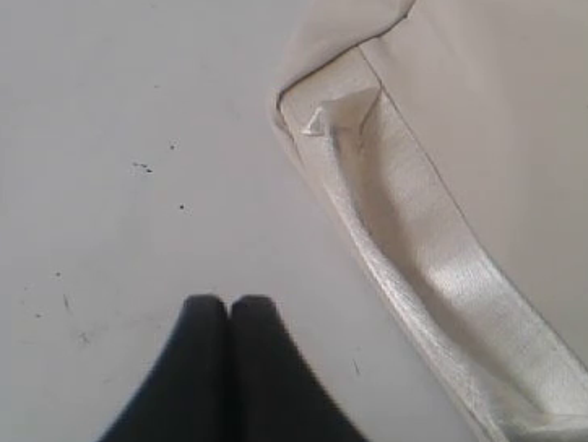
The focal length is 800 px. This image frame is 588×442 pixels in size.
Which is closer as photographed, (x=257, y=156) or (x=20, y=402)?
(x=20, y=402)

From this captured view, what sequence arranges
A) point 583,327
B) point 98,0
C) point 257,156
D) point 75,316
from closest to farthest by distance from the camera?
point 583,327 < point 75,316 < point 257,156 < point 98,0

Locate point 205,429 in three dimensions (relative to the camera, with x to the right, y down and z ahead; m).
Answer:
(-0.009, 0.021, 0.083)

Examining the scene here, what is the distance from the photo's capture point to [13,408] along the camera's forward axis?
250 mm

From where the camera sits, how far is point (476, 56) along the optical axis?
275 mm

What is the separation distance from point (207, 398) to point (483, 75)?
208 millimetres

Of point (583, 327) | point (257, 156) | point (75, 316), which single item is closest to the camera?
point (583, 327)

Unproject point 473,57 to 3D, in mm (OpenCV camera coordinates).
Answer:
(61, -56, 277)

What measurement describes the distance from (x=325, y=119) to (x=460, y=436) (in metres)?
0.12

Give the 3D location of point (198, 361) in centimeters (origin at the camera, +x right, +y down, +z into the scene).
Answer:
(-1.1, 1.6, 9.6)

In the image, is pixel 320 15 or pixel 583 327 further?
pixel 320 15

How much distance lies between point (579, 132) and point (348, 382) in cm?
10.3

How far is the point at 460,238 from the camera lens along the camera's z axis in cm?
25.8

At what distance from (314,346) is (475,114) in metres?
0.09

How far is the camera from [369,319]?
27.9 cm

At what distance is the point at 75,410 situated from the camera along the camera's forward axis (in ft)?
0.82

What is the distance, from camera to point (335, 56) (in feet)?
1.08

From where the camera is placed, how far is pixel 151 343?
268mm

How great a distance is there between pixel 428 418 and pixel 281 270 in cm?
6.9

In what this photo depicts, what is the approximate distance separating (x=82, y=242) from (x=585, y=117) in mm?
175

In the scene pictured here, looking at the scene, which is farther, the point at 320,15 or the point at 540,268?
the point at 320,15

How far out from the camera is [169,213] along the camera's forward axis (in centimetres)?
30.4

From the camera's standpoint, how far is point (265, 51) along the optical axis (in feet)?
1.22
